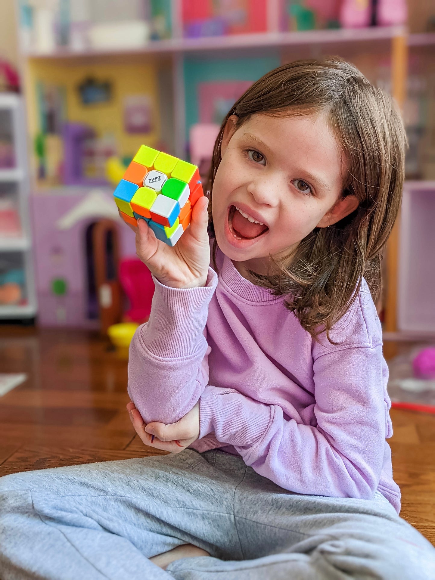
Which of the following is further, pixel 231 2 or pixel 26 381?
pixel 231 2

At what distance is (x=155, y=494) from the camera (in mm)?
773

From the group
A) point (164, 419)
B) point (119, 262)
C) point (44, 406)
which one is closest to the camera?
point (164, 419)

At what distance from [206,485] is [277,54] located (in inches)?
71.8

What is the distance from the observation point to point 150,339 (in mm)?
670

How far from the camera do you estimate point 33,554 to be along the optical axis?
0.65 m

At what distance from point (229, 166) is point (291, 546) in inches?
17.9

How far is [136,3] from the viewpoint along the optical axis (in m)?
2.26

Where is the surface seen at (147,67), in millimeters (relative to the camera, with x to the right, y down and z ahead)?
(-283, -892, 2340)

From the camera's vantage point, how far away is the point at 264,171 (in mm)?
707

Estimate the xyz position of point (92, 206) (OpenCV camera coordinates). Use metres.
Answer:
(-0.45, -0.30, 2.10)

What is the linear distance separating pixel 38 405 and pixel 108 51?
1.31m

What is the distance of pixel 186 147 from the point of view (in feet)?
7.21

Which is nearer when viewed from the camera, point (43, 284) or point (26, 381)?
point (26, 381)

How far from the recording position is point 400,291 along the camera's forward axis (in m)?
2.04

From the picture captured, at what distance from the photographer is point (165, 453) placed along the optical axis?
109 cm

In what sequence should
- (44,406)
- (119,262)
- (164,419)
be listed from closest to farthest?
(164,419) < (44,406) < (119,262)

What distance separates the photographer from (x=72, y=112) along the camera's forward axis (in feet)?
7.90

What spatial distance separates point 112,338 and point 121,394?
0.46 metres

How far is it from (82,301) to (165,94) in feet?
2.96

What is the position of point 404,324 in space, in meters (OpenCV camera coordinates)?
(0.67, 0.12, 2.07)

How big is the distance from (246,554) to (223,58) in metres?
1.96

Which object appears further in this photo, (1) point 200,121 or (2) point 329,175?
(1) point 200,121
